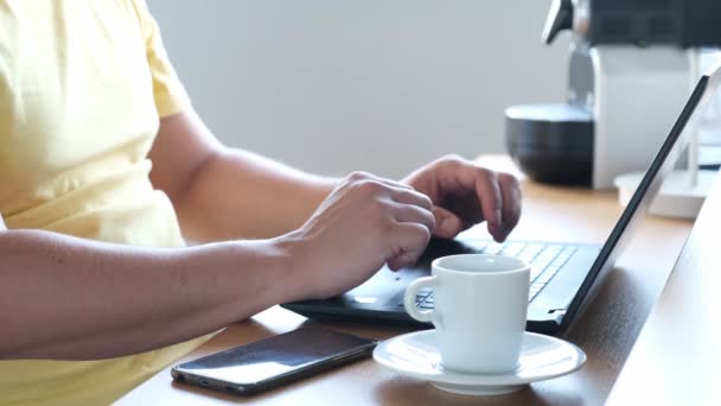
How much distance separates the camera from the white coffee cup located at (476, 310)? Report lengths in centimeters. Leave out the unit. 105.7
How much distance separates the camera from the white saucer located at (431, 368)? Report lengths in centimeters. Leave out the unit. 107.4
How much distance separates the camera from the laptop keyboard located at (527, 253)? Report lengths in centimeters. Leave out the unit. 141.7
How much distance separates the camera from the spot at (592, 319)? Report lengths in centimeters. Leave out the unit. 123.3
How much distance separates the camera from the black smartphone located at (273, 361)? Report lengths in centimeters. Leave out the unit. 112.0
How much distance separates the camera from the spot at (695, 255)? Report lengths in centimeters. Leave out the unit. 111.5
Estimate depth: the spot at (278, 188). Report lengths in centimeters. Leave out the unit. 168.7
